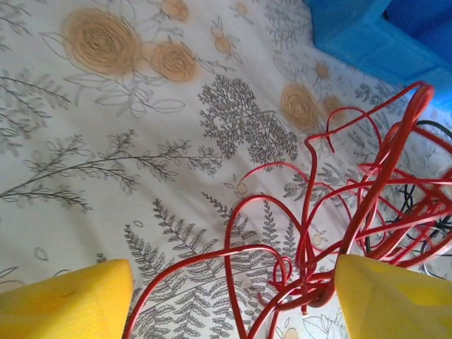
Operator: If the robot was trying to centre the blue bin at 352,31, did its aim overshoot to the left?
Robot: Yes.
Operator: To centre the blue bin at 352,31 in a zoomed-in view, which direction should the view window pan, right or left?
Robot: Right.
